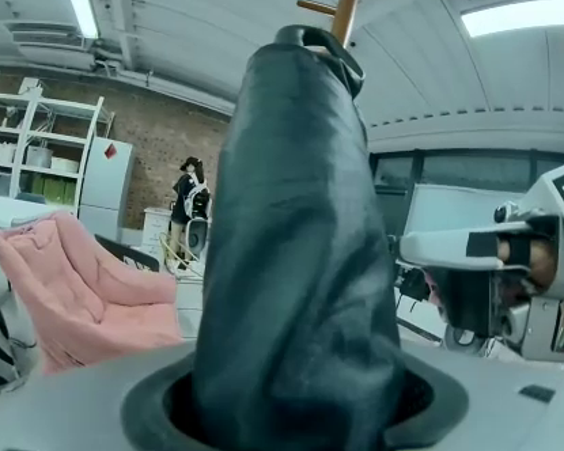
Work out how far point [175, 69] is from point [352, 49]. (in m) 2.46 metres or so.
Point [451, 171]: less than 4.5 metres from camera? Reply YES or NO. YES.
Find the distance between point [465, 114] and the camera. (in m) The depth is 1.83 metres.
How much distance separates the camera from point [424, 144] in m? Estimated at 2.48 metres.
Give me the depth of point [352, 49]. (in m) Roughly 1.64 metres from the viewpoint.
